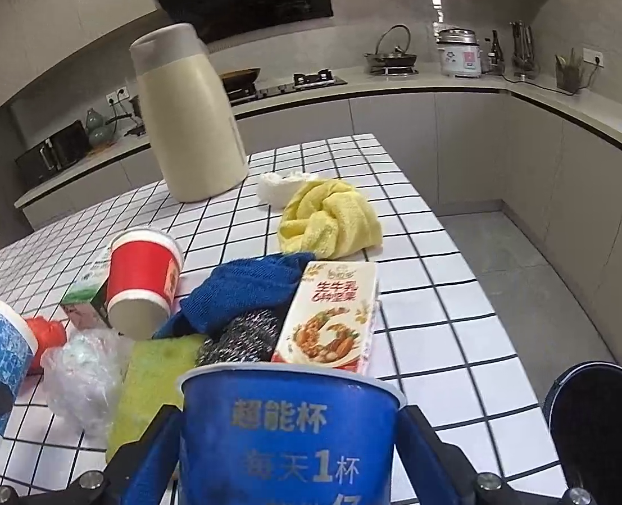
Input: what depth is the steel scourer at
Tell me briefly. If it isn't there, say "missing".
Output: Roughly 18.6 centimetres from the viewpoint.
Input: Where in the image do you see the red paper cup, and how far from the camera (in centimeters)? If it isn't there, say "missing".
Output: (141, 283), 23.7 centimetres
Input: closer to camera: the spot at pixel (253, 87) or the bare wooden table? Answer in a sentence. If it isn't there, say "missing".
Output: missing
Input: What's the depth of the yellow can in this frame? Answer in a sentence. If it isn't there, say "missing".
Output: missing
